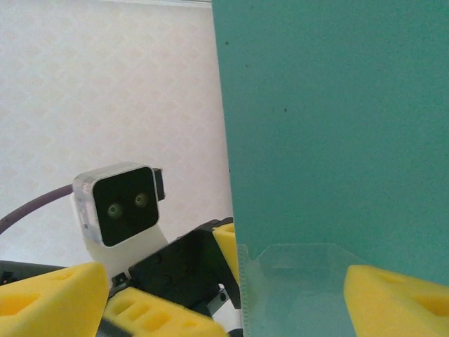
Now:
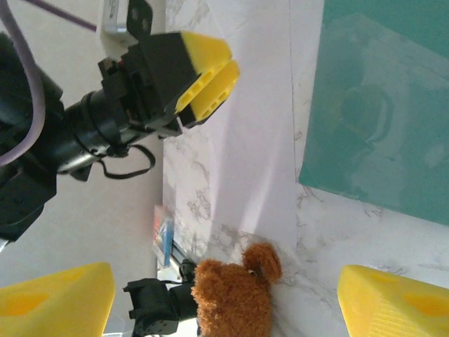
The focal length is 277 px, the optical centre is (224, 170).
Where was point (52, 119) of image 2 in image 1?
moved
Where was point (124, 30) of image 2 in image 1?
moved
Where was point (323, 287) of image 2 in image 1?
out of view
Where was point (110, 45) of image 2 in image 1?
moved
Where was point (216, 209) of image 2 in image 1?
hidden
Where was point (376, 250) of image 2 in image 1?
out of view
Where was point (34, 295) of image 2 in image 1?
on the gripper
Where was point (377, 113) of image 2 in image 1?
out of view
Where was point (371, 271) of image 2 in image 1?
on the gripper
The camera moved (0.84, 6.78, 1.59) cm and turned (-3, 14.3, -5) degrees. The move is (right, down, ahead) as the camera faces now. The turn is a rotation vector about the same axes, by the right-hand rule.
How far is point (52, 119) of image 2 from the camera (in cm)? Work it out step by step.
Match in image 1: it moved, so can't triangulate
Estimated depth: about 23.5 cm
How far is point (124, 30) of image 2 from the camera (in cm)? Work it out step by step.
Match in image 1: it moved, so can't triangulate
Estimated depth: about 23.3 cm
